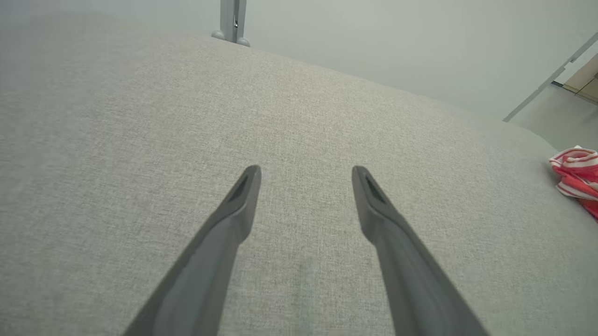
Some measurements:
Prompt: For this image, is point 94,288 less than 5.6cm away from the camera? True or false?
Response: False.

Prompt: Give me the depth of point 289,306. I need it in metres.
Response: 0.152m.

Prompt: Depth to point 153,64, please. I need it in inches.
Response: 10.4in.

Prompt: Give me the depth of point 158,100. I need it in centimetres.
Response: 22.7cm.

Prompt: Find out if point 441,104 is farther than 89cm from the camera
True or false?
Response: False.

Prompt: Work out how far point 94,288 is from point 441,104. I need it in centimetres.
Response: 51.4cm.

